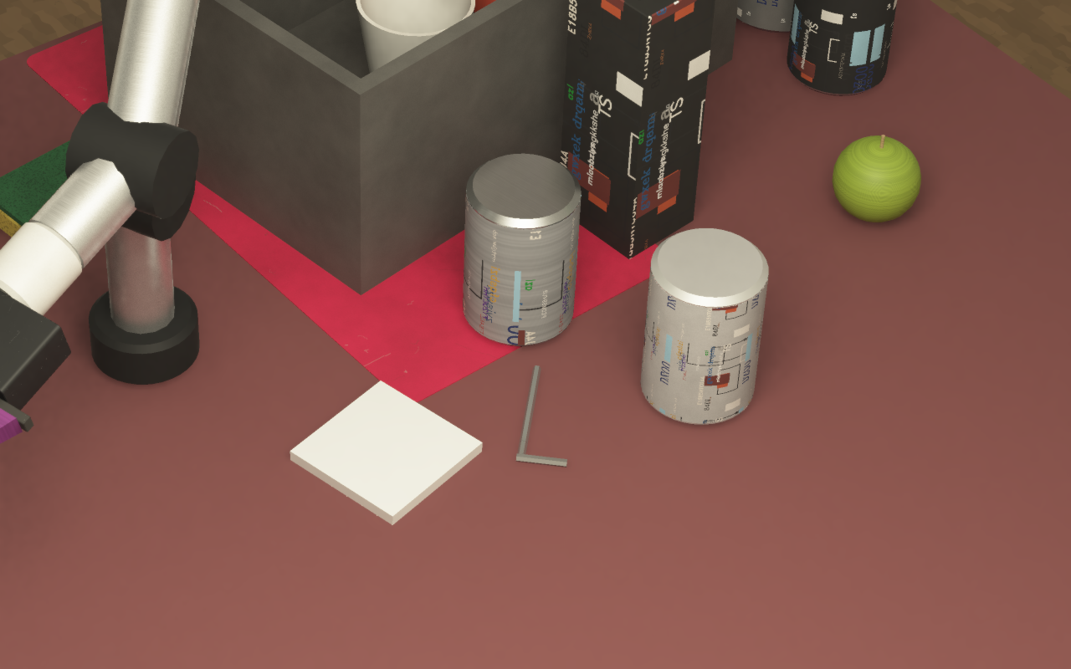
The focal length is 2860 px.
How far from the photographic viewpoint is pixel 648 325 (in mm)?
1810

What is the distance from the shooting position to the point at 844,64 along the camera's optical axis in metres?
2.072

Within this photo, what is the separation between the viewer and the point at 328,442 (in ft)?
5.909

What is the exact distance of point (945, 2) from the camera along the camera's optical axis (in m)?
3.648

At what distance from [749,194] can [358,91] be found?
0.339 metres

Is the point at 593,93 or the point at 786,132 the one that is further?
the point at 786,132

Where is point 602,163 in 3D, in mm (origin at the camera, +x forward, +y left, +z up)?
(1923, -45, 115)

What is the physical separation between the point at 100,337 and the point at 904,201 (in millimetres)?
557

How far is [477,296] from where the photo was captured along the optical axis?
6.120ft

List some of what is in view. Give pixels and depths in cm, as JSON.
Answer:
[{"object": "hex key", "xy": [527, 425], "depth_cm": 182.4}, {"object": "can", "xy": [703, 325], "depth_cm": 177.3}]

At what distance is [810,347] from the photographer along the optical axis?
1.895 meters

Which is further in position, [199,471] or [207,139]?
[207,139]

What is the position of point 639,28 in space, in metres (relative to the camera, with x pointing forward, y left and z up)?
(1.825, -0.067, 0.195)

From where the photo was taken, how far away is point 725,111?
207.8 centimetres

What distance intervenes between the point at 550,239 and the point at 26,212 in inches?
14.51

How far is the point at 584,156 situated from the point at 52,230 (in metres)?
0.447

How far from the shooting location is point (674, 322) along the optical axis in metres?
1.781
